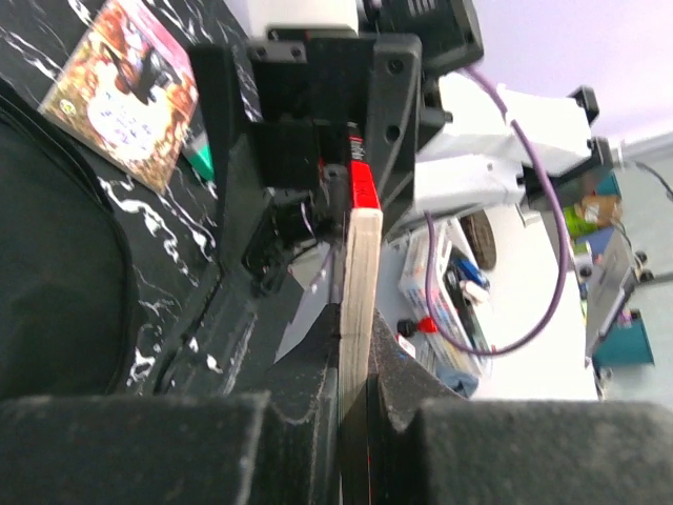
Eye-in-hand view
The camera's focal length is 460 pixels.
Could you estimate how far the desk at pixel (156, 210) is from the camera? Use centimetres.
Depth: 49.0 cm.
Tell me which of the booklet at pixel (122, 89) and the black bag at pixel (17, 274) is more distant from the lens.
The booklet is the more distant one.
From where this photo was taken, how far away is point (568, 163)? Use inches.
Roughly 17.8 in from the viewpoint.
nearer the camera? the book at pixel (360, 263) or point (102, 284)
The nearer one is the book at pixel (360, 263).
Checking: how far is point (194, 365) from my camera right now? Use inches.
It's 19.0 in away.
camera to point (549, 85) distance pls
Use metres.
Roughly 0.684 m.
